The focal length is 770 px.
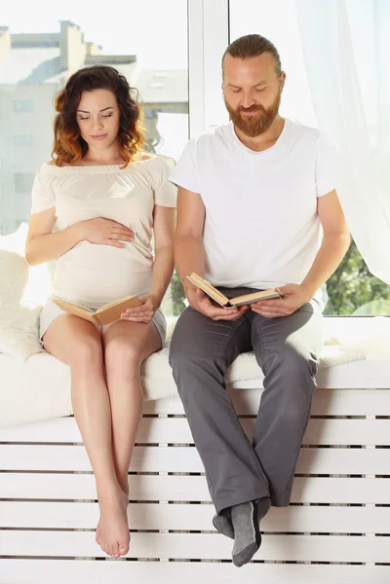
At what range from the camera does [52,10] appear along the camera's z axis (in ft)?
9.40

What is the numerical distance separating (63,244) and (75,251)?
4 cm

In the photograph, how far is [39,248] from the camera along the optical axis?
95.3 inches

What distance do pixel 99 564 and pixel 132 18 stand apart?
1897 mm

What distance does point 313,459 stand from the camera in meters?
2.14

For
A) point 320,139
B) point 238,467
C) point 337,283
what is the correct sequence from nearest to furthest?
point 238,467, point 320,139, point 337,283

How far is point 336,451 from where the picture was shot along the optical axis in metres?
2.14

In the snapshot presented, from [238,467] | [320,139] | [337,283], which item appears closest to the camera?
[238,467]

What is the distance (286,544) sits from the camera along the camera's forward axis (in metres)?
2.15

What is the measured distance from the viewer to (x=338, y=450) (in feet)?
7.04

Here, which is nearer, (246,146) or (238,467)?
(238,467)

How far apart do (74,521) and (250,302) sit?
32.3 inches

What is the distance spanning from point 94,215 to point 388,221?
3.00 ft

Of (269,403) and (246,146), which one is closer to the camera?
(269,403)

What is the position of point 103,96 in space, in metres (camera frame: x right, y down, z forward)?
(-0.28, -0.60, 2.38)

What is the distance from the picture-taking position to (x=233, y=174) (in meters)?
2.31

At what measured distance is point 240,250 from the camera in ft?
7.59

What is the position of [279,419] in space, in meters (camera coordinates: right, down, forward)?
(0.21, 0.32, 1.93)

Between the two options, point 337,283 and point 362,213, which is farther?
point 337,283

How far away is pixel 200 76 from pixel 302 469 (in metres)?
1.49

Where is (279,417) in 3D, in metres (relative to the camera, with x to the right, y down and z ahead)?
(0.21, 0.31, 1.93)

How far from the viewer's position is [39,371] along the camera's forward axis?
7.11 ft

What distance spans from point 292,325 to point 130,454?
1.82 feet
